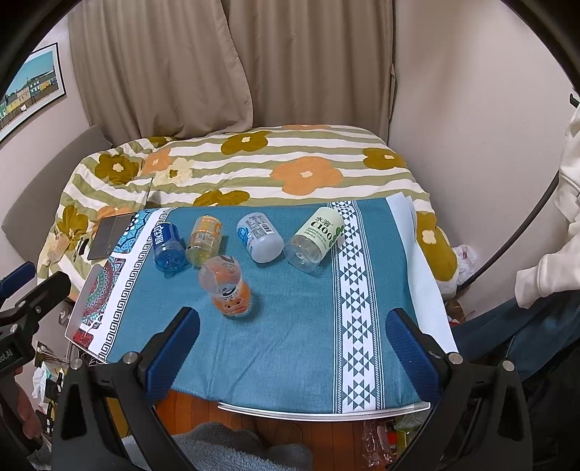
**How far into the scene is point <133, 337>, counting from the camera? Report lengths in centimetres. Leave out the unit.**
30

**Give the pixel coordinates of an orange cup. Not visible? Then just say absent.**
<227, 287>

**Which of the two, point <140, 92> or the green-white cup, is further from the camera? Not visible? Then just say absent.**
point <140, 92>

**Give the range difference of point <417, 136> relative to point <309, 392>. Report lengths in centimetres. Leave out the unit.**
70

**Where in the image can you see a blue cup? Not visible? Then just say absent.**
<168, 246>

